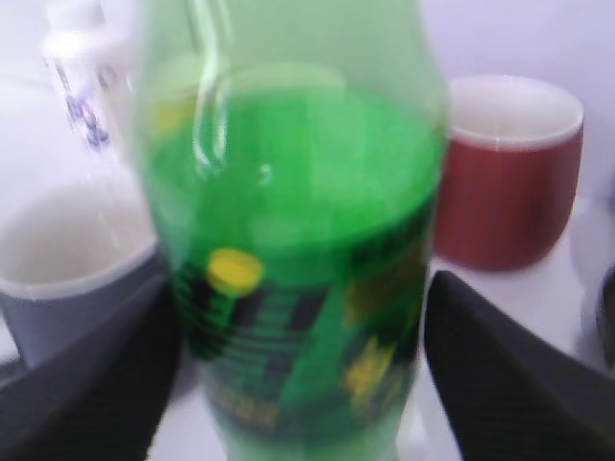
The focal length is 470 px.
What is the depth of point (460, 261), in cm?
21.5
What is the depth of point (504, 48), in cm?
24.0
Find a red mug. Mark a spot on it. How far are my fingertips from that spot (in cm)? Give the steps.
Where the fingertips would meet: pixel (305, 311), depth ≈ 12.1 cm
Red mug: pixel (509, 173), depth ≈ 19.0 cm
Ahead = object depth - fingertip depth = 19.0 - 12.1 = 6.9 cm
Right of the fingertips ≈ 8.1 cm
Down from the fingertips ≈ -4.1 cm
Total distance = √(ahead² + right² + down²) = √(6.9² + 8.1² + (-4.1)²) = 11.4 cm
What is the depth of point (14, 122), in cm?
37.9
